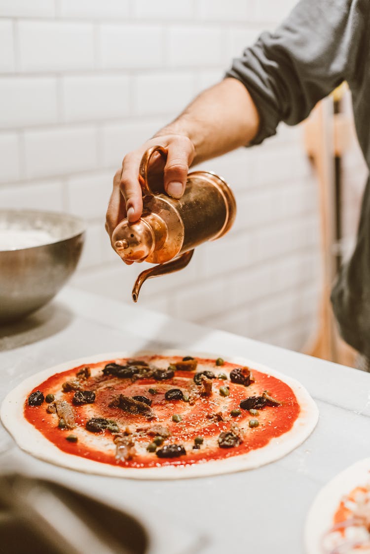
- To grasp the copper oil pot, what opening width is needed? No need to be exact. Tell me briefly.
- 10 cm
- What's the distance from my viewpoint to the copper oil pot? No need to be exact. Tell me briefly.
- 100 cm or so.
